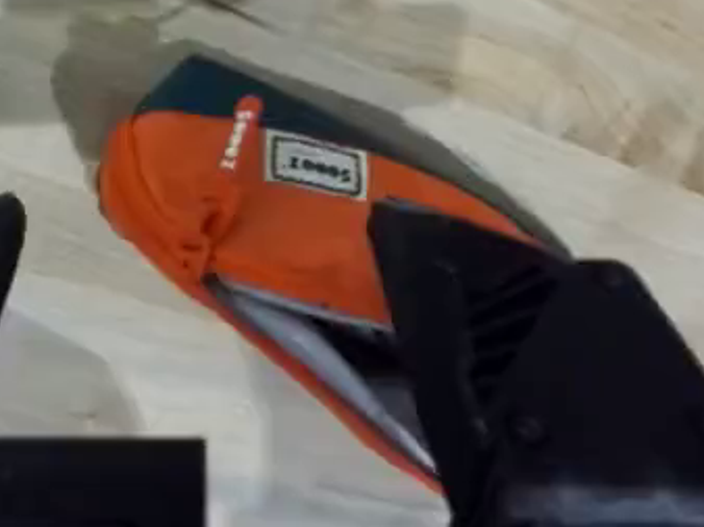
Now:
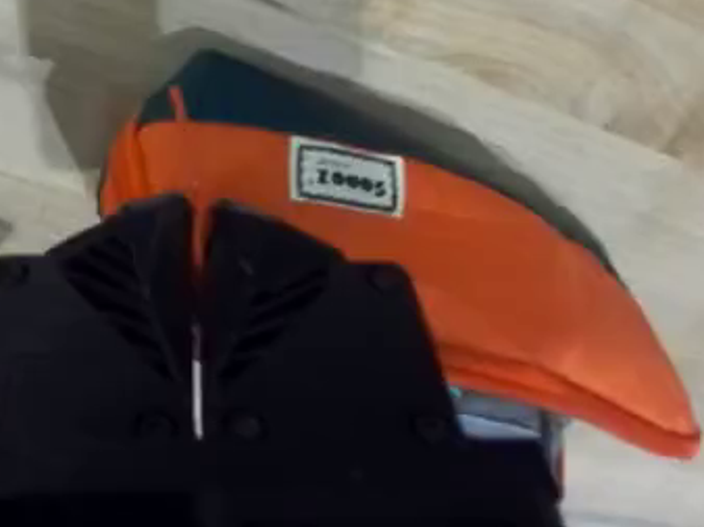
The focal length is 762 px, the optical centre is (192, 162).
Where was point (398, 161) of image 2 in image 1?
[363, 154]
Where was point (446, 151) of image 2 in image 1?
[415, 157]
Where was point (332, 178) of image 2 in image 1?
[302, 164]
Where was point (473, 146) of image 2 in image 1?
[440, 153]
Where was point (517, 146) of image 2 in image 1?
[481, 154]
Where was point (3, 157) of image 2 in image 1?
[14, 155]
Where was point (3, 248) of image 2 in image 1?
hidden
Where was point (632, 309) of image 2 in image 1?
hidden
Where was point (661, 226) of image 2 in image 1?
[625, 234]
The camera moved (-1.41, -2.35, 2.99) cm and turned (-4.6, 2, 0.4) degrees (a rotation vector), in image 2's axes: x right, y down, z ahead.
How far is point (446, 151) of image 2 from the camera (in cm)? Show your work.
Same point in image 1: (415, 157)
Lens distortion: small
Corrected for the turn = (415, 157) rotated by (4.6, -2, -0.4) degrees = (387, 95)
Disparity in x = 387 - 446 = -59 px
Pixels from centre = 387 - 192 = 195 px
Depth = (focal length * move right - pixels from centre * move ahead) / disparity = (762 * (-1.41) - 195 * 2.99) / (-59) = (-1074.42 - 583.05) / (-59) = -1657.47 / (-59) = 28.1 cm
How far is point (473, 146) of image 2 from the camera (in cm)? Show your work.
Same point in image 1: (440, 153)
Lens distortion: small
Corrected for the turn = (440, 153) rotated by (4.6, -2, -0.4) degrees = (412, 90)
Disparity in x = 412 - 473 = -61 px
Pixels from centre = 412 - 192 = 220 px
Depth = (focal length * move right - pixels from centre * move ahead) / disparity = (762 * (-1.41) - 220 * 2.99) / (-61) = (-1074.42 - 657.8) / (-61) = -1732.22 / (-61) = 28.4 cm
